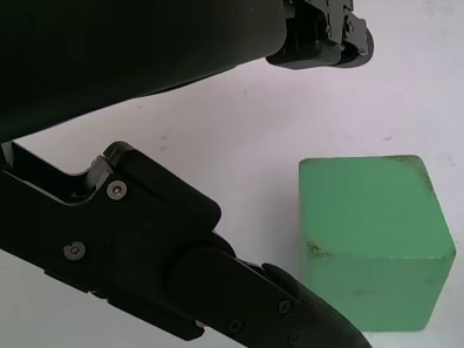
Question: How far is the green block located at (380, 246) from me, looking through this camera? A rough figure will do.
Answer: 14 cm

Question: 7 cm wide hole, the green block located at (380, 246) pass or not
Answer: Yes

